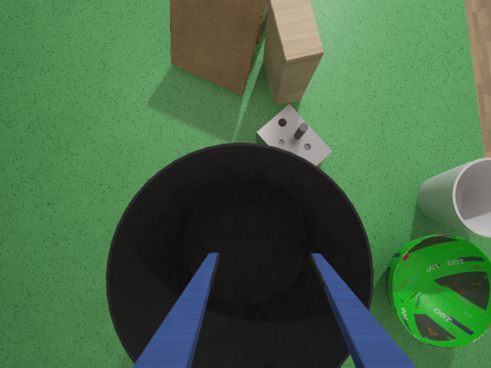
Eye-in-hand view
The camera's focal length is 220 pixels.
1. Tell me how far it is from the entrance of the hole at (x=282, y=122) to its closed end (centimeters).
2.3
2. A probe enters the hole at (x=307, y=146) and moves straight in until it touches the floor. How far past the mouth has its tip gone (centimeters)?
0.7
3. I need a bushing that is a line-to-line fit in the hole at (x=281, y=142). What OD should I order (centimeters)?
0.9
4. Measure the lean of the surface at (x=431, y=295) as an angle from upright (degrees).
44
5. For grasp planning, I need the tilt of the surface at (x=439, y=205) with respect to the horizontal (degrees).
79
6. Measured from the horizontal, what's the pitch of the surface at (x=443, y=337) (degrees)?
73
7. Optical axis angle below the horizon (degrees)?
85
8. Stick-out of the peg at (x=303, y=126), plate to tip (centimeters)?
3.7
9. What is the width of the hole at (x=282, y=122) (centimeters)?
1.3
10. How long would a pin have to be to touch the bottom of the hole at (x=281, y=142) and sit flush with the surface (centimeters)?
0.5
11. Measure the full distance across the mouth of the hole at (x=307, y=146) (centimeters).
1.0
